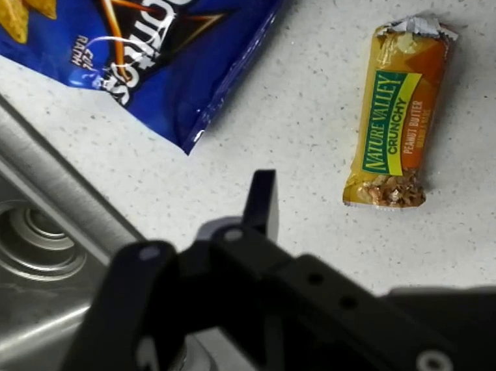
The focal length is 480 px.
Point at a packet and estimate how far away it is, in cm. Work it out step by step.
Position in the image: (411, 50)
Opposite edges: (362, 106), (431, 119)
Span in pixels = sqrt((431 - 362)^2 + (119 - 106)^2) = 70 px
Real span ≈ 3.9 cm
Depth = focal length * real span / span in pixels = 480 * 3.9 / 70 = 26.7 cm
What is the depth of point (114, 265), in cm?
10.1
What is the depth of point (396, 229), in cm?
34.4
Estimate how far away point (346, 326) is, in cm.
7.7
